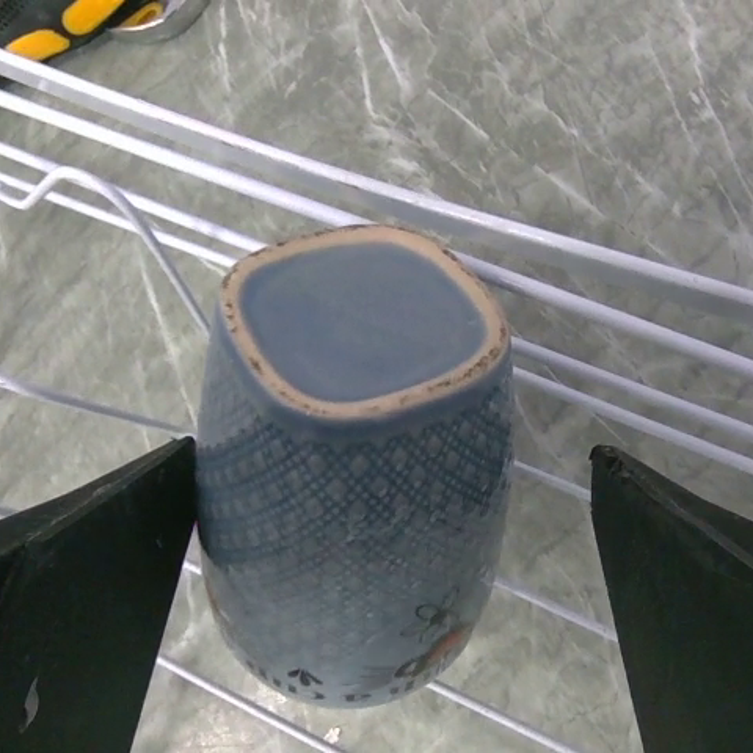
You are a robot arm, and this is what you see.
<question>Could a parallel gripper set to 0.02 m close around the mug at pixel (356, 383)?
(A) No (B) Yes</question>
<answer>A</answer>
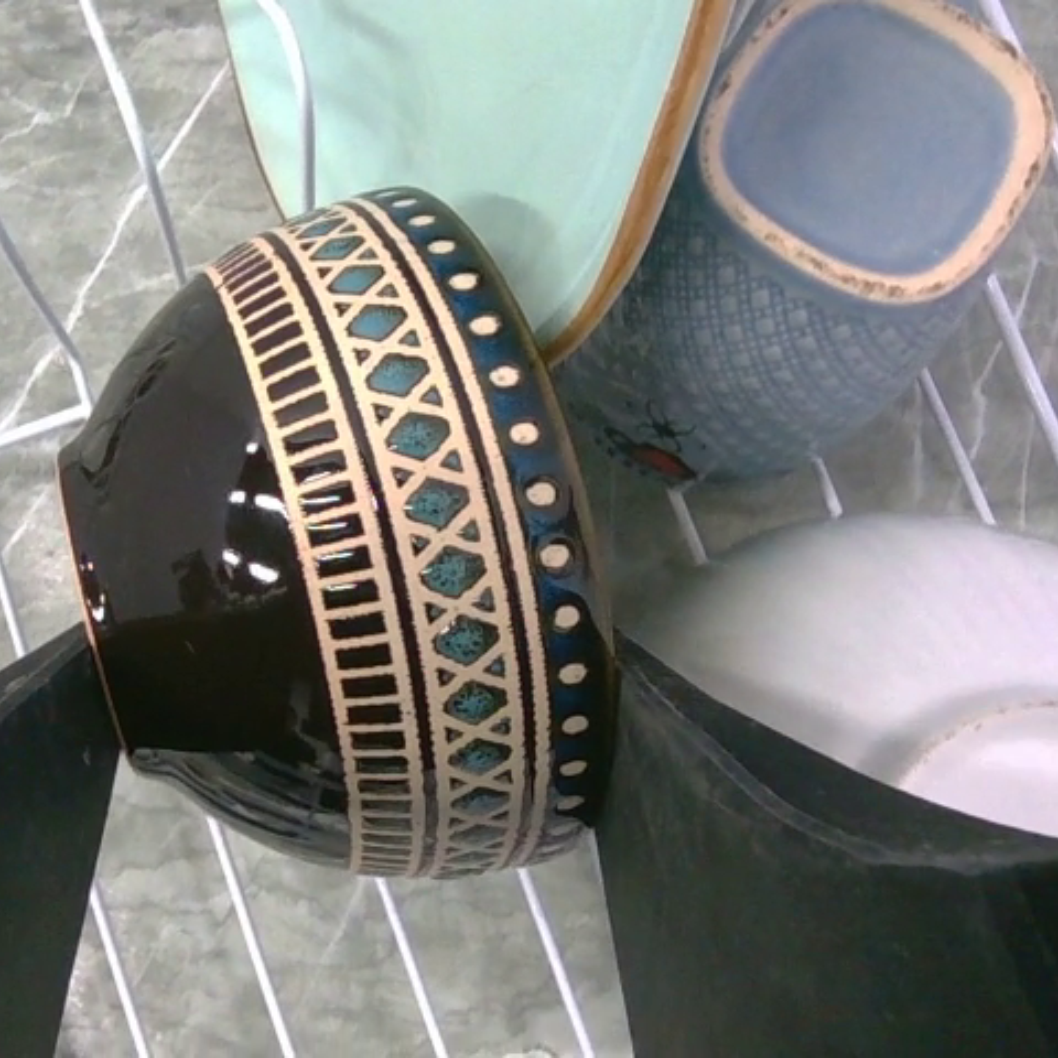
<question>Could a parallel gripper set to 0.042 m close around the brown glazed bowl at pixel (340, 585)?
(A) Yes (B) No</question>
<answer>B</answer>
